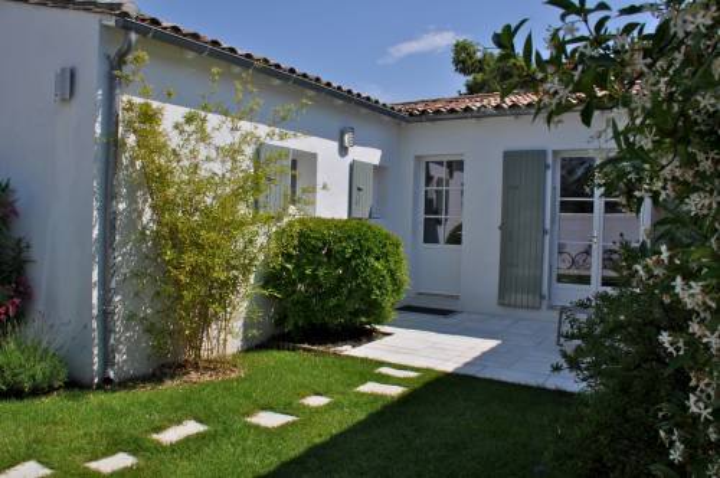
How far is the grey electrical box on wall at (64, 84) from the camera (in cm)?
539.8
